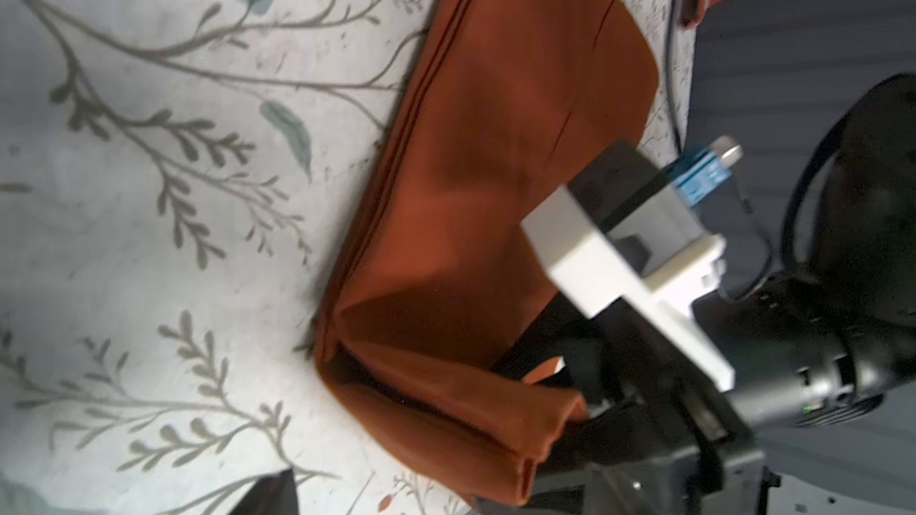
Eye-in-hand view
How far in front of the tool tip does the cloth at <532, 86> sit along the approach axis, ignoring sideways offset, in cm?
20.4

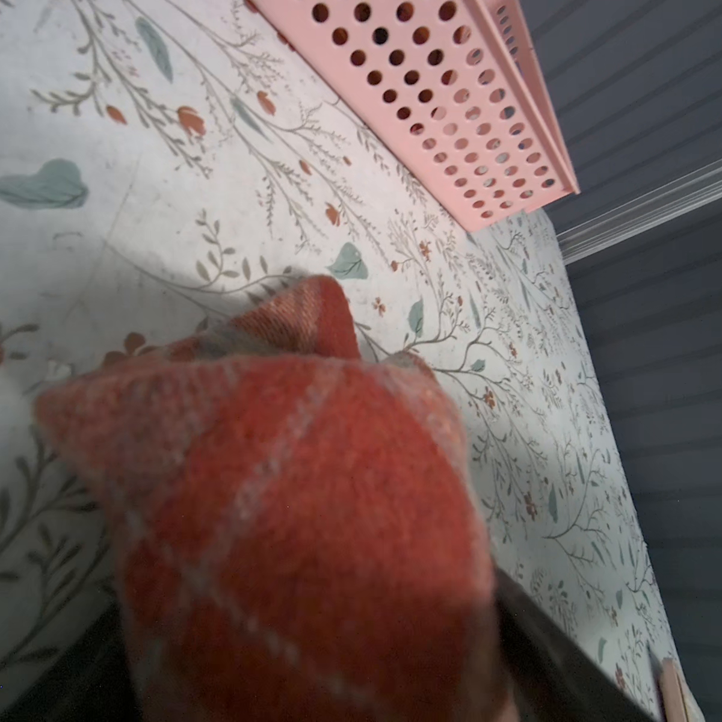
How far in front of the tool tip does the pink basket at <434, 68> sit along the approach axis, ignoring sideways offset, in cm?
20.6

